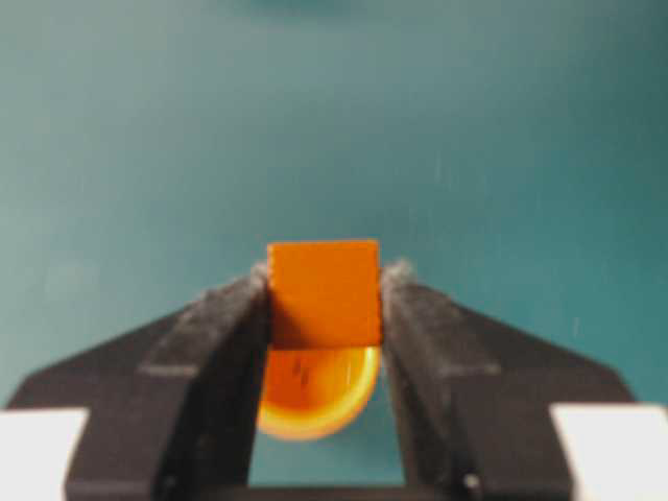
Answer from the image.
Q1. Can you tell whether the small orange block at (324,282) is broader than 1.1 centimeters?
A1. yes

